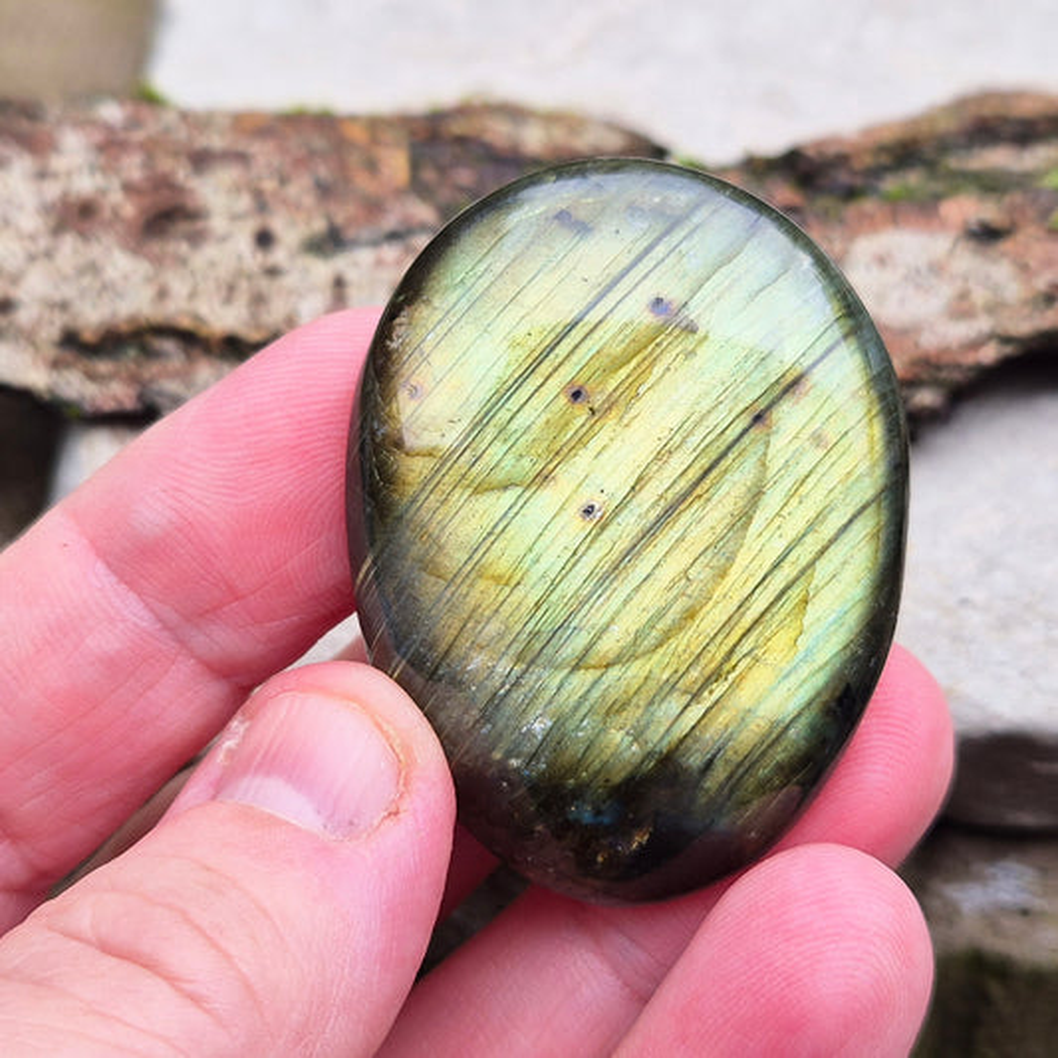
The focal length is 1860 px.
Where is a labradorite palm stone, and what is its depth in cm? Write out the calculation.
Location: (630, 519)
Opposite edges: (612, 161), (648, 894)
Span in the image = √((648 - 612)² + (894 - 161)²) = 734 px
Physical span ≈ 5.9 cm
Depth = focal length · physical span / span in the image = 1860 · 5.9 / 734 = 15.0 cm
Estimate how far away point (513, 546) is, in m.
0.149
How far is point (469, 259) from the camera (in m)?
0.155
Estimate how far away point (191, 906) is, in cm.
13.3
